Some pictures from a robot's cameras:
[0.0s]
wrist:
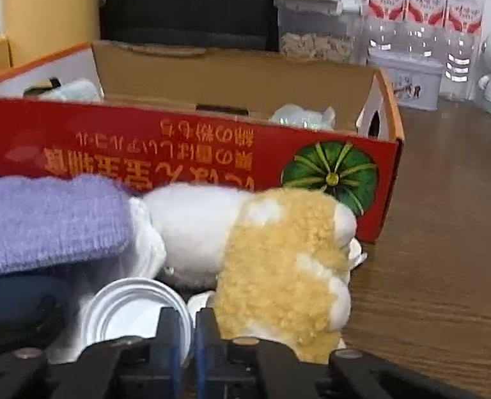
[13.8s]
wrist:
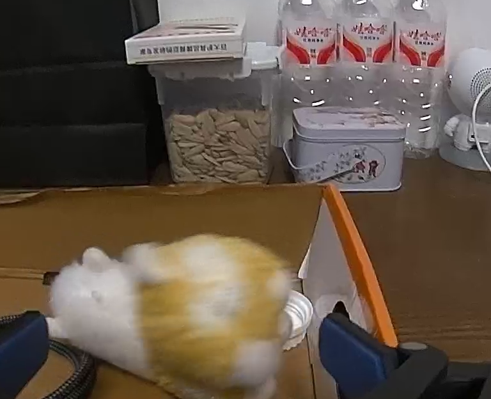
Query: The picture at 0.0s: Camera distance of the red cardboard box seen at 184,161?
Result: About 295 millimetres.
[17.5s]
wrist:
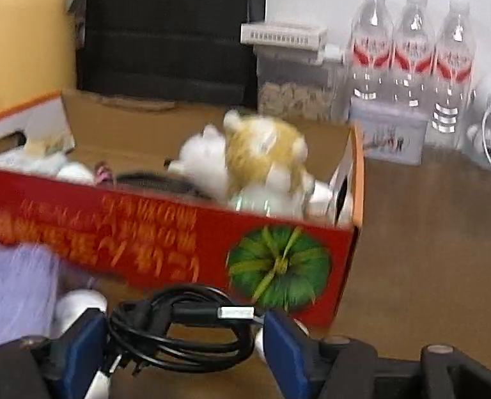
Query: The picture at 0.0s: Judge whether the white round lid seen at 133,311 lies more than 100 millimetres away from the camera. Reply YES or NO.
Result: YES.
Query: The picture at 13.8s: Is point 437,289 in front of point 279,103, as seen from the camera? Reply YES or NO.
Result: YES.
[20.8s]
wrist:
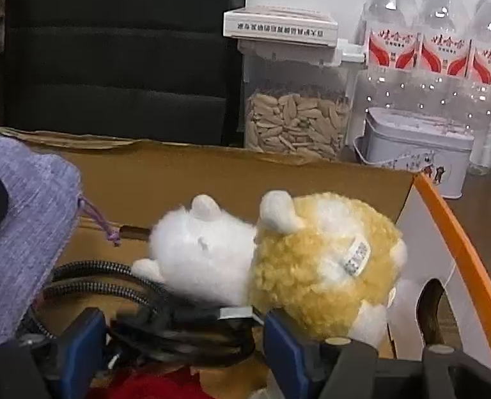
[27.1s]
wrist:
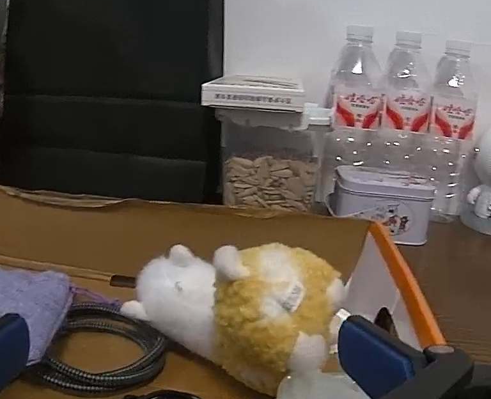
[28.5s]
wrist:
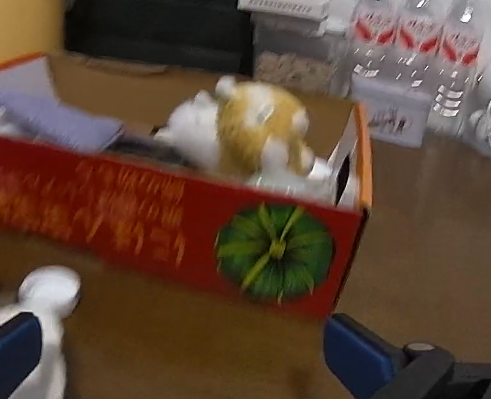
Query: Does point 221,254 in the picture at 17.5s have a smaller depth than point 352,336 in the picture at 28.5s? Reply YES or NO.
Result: NO.
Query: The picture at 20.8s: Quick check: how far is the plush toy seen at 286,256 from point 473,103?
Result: About 425 millimetres.
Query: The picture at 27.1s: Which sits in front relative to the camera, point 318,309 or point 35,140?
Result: Point 318,309.
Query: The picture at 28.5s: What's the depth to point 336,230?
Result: About 219 millimetres.
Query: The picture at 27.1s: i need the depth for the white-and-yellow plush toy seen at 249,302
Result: About 187 millimetres.
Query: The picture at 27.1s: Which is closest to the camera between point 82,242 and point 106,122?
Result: Point 82,242.
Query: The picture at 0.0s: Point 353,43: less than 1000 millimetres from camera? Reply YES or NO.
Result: YES.
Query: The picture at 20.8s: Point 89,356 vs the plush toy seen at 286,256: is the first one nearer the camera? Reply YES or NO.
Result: YES.
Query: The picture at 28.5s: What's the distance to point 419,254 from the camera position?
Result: About 330 millimetres.
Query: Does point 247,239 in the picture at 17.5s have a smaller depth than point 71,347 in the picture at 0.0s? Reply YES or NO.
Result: NO.
